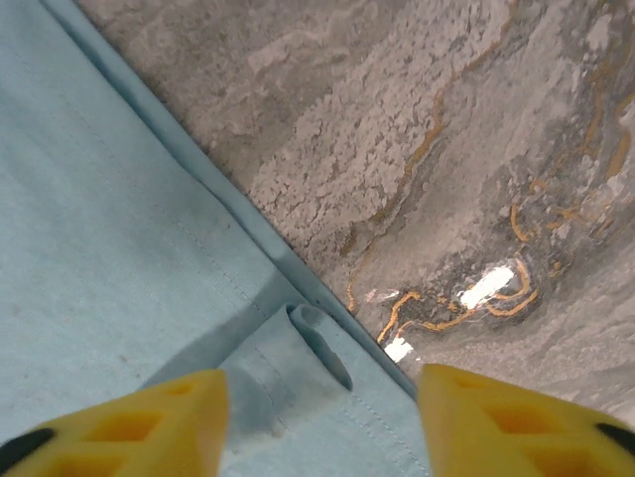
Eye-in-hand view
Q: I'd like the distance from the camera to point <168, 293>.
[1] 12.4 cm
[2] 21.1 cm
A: [1] 12.4 cm
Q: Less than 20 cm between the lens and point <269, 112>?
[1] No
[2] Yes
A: [2] Yes
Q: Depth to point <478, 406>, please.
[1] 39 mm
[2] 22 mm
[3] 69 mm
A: [3] 69 mm
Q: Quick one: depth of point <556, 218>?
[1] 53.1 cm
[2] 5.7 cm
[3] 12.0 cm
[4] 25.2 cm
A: [3] 12.0 cm
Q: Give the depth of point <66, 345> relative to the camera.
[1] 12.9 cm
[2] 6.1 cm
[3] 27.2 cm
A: [1] 12.9 cm
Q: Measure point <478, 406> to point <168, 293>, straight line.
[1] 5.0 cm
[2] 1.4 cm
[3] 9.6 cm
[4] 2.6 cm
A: [3] 9.6 cm
